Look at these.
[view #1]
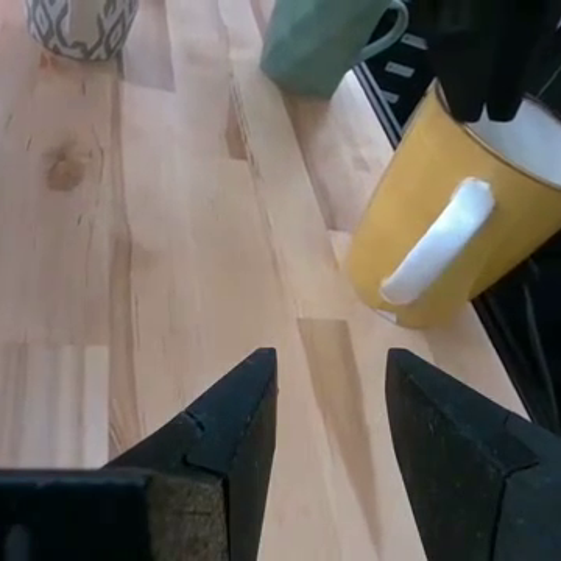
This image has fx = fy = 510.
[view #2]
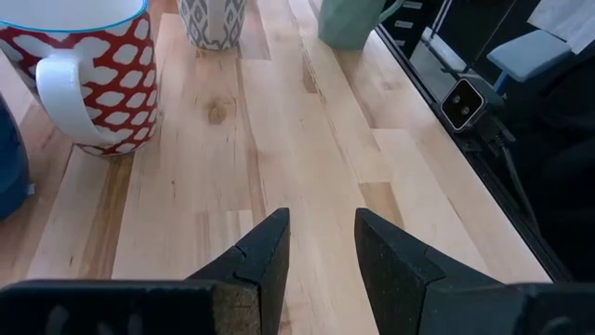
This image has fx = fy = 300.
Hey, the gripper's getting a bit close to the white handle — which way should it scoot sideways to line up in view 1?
right

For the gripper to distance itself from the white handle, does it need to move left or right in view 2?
right

